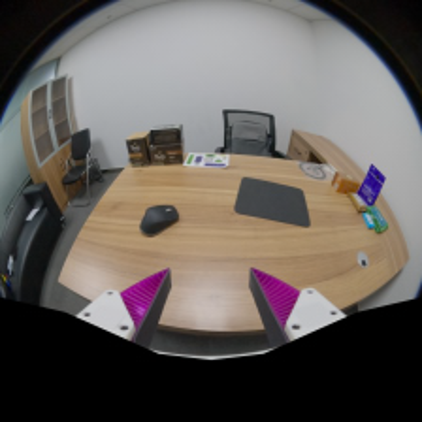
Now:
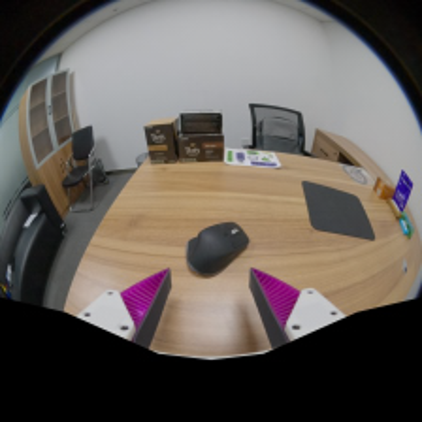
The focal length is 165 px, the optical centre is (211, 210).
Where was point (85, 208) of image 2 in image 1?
[82, 203]
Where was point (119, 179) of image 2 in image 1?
[111, 178]
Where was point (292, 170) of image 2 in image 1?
[239, 169]
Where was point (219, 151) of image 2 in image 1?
[179, 157]
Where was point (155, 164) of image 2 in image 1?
[134, 167]
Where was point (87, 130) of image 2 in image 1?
[85, 133]
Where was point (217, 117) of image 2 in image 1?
[176, 131]
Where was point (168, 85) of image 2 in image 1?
[156, 92]
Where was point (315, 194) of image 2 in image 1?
[250, 188]
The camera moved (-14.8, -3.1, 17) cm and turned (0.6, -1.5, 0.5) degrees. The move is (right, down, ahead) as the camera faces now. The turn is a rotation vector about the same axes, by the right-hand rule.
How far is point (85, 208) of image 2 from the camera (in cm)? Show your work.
In image 1: (82, 203)
Lens distortion: too large to triangulate
Depth ≈ 148.8 cm
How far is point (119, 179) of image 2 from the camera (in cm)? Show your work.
In image 1: (111, 178)
Lens distortion: too large to triangulate
Depth ≈ 189.1 cm
